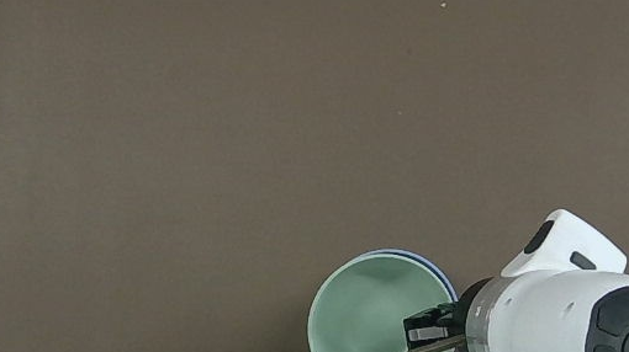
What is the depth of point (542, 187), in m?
0.87
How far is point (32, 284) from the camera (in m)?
0.85
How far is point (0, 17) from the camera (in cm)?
88.3
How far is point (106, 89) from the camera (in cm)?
87.9
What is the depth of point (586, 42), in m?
0.88
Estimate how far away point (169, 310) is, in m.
0.85
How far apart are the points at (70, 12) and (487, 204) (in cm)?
47.9
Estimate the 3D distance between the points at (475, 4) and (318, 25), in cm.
16.6
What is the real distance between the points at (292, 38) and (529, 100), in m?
0.26
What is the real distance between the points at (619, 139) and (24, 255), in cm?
61.8
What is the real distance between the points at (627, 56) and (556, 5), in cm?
9.1
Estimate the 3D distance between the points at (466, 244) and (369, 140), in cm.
14.7
